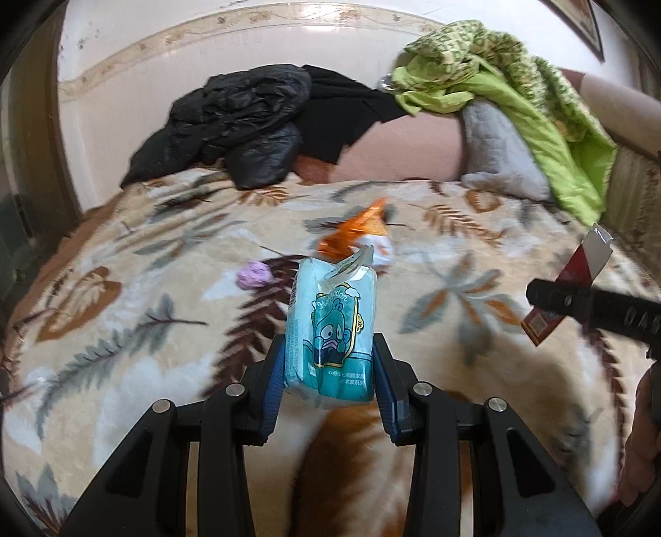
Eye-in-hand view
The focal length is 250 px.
Checking: how far is the point at (296, 58) from my camera right now?
59.6 centimeters.

depth from camera for the point at (518, 409)
13.1 centimeters.

Based on this photo, what's the distance between the point at (325, 110) and the point at (296, 58)?
33.0 centimeters.

